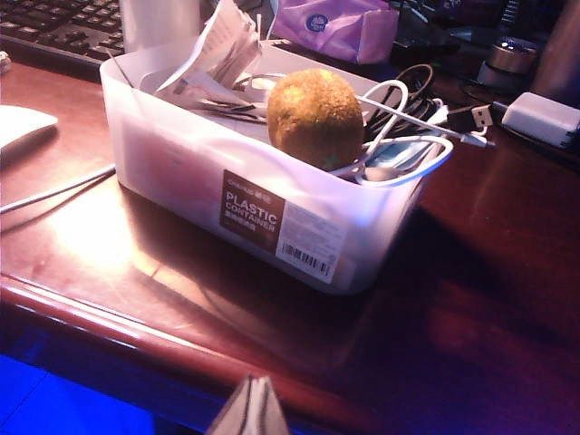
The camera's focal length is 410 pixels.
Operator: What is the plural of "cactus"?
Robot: The plural of "cactus" is "cacti" or "cactuses".
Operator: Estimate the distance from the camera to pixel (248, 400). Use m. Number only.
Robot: 0.083
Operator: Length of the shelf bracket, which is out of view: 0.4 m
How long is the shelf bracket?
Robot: 0.4 m
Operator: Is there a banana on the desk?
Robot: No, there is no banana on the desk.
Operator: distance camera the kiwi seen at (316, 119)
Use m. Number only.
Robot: 0.235
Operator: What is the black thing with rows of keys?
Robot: It is a computer keyboard.
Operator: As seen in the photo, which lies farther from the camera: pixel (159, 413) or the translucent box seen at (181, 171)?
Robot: translucent box seen at (181, 171)
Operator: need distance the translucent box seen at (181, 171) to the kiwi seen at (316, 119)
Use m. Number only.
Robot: 0.098
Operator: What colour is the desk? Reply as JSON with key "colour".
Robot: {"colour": "reddish brown"}
